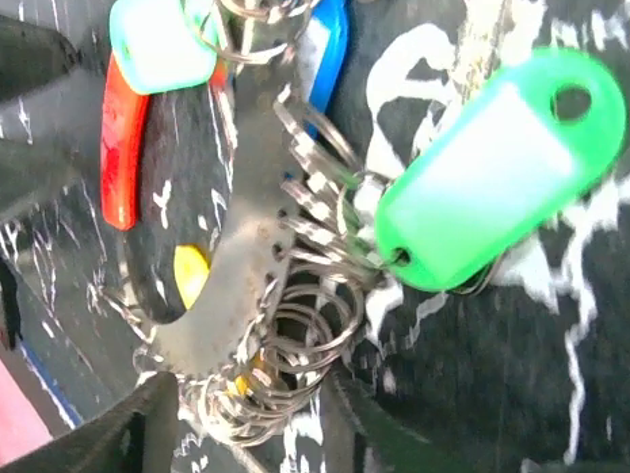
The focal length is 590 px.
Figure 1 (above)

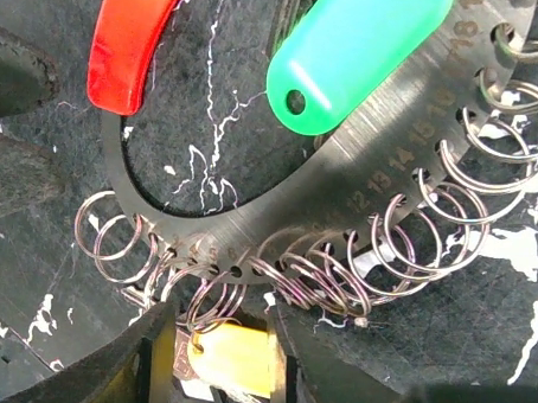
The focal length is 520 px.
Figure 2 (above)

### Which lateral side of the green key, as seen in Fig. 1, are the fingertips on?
left

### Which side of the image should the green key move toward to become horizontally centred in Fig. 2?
left

